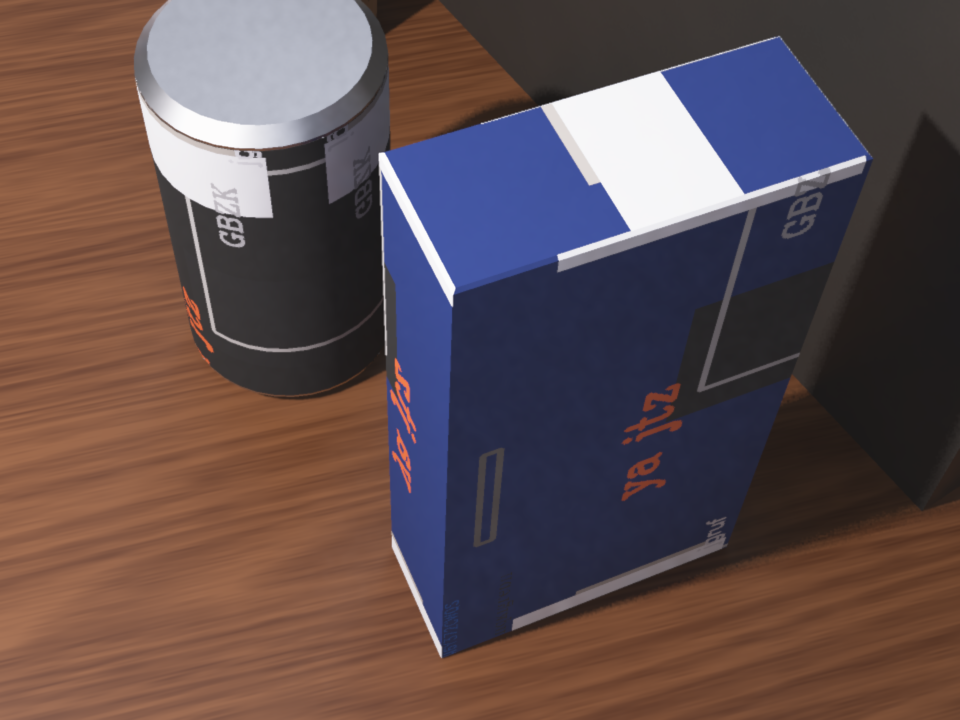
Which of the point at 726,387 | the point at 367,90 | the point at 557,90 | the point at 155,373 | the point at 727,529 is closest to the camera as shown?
the point at 726,387

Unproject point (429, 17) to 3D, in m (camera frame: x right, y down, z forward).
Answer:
(-0.019, -0.132, 0.563)

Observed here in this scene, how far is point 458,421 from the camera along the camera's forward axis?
312 mm

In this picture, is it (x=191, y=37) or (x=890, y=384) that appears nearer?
(x=191, y=37)

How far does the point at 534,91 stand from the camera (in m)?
0.536

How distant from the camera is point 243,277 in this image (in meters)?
0.409

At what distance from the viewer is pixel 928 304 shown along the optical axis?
0.398 meters

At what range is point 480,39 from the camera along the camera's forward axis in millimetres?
553

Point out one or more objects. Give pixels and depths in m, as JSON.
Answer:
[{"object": "box", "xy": [599, 328], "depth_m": 0.305}]

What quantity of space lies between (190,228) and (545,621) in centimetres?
15.0

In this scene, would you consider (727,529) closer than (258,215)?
No

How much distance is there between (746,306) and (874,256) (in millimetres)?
101

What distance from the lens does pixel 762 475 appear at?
1.486ft

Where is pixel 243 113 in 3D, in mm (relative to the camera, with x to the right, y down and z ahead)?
(-59, -62, 365)

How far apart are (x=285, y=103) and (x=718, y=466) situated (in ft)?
0.481

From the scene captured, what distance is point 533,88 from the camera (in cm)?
53.5

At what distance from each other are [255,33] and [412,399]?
0.368ft

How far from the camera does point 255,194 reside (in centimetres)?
37.9
